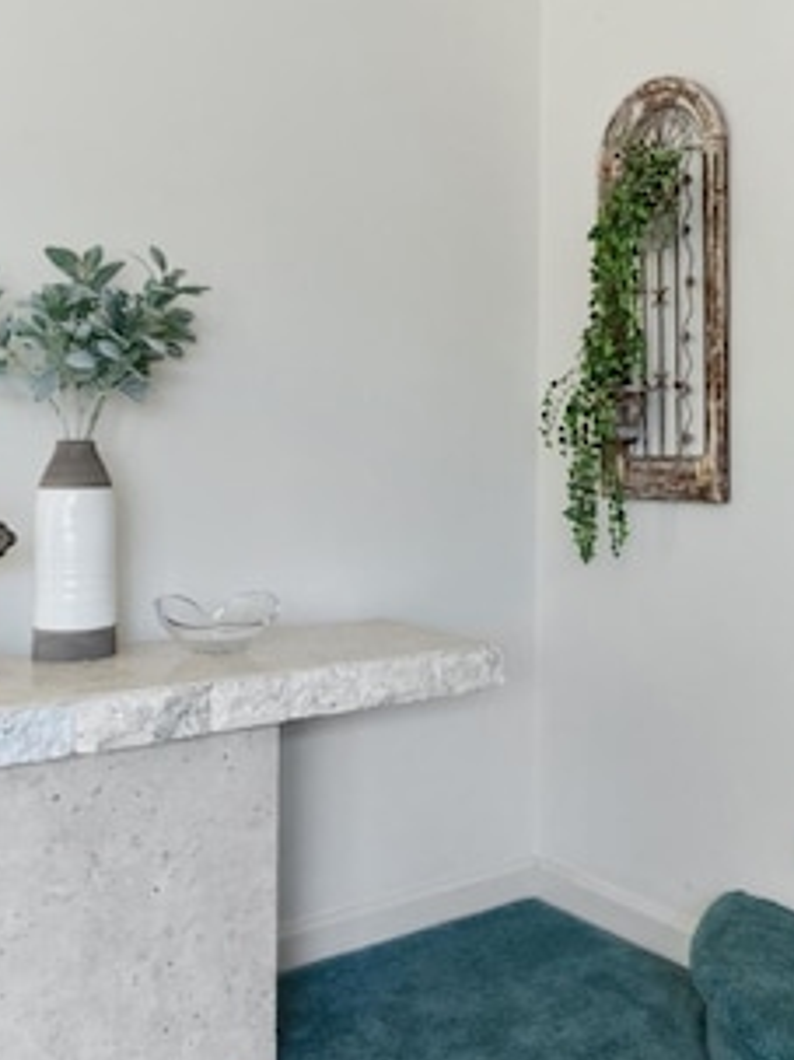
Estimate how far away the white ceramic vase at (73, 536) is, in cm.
199.0
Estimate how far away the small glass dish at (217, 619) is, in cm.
211.3
